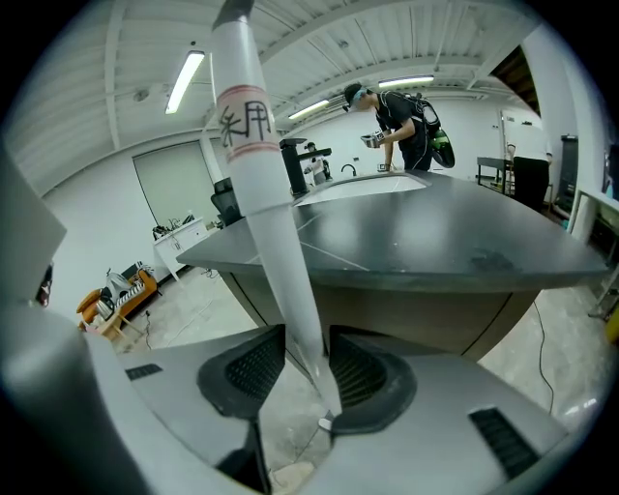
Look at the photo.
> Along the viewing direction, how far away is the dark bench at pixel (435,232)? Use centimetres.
The depth is 7 cm.
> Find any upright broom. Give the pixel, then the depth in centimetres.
I can't tell, because I don't see any upright broom.
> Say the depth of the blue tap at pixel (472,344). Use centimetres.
I don't see the blue tap anywhere in the frame.
